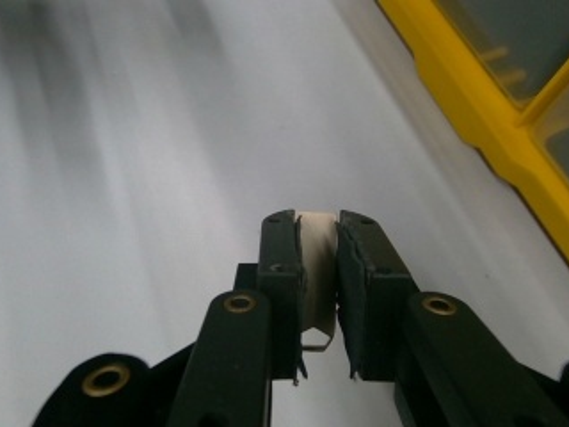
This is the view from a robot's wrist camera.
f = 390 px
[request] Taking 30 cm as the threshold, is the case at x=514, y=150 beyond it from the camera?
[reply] No
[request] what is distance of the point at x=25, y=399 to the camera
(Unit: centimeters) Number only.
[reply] 16.3
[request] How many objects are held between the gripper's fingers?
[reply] One object is held between the gripper's fingers.
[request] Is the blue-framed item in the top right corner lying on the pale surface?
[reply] The item in the top right corner has a yellow frame, not a blue one, and it is on the pale surface.
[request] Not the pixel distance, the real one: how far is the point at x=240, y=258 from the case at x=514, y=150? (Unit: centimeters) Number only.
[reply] 13.2
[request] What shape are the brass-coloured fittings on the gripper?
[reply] Round, like rings
